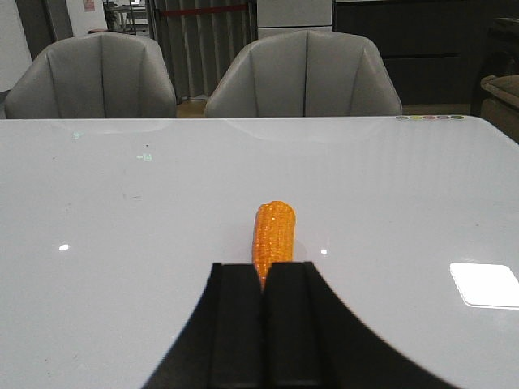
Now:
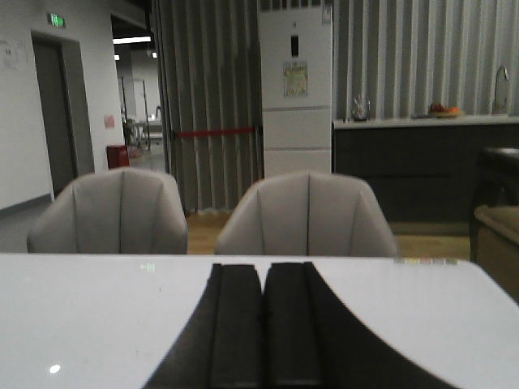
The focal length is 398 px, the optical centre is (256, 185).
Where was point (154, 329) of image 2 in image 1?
[141, 177]
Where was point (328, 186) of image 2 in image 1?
[329, 45]
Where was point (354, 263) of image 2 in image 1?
[354, 120]
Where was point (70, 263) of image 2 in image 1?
[51, 124]
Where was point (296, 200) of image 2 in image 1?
[293, 61]
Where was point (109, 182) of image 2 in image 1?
[87, 46]
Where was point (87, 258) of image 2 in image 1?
[68, 120]
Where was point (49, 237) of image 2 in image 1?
[28, 106]
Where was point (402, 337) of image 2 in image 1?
[402, 178]
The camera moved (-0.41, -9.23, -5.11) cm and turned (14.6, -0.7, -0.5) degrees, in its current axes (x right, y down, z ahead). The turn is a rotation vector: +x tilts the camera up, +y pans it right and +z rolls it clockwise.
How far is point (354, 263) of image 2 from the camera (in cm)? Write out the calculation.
Same point in image 1: (354, 120)
Lens distortion: small
Corrected for the turn = (354, 120) rotated by (-14.6, 0.7, 0.5) degrees = (358, 223)
Disparity in y = 223 - 263 = -40 px
Pixels from centre = 223 - 185 = 38 px
Depth = (focal length × move down - pixels from centre × move ahead) / disparity = (398 × (-9.23) - 38 × (-5.11)) / (-40) = (-3673.54 - (-194.18)) / (-40) = -3479.36 / (-40) = 87.0 cm
